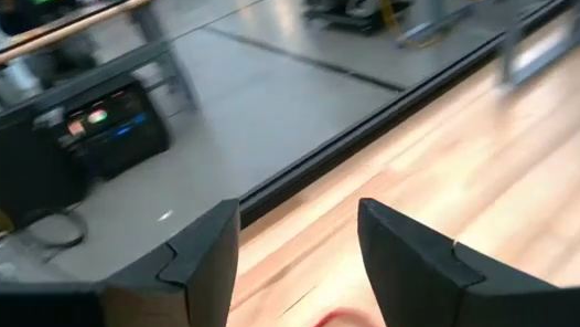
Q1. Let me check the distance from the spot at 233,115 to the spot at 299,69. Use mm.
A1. 670

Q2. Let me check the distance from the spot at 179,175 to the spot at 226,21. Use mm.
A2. 2960

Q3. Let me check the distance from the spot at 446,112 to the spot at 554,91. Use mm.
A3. 102

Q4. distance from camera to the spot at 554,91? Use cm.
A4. 37.0

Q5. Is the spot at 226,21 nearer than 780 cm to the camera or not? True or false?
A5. true

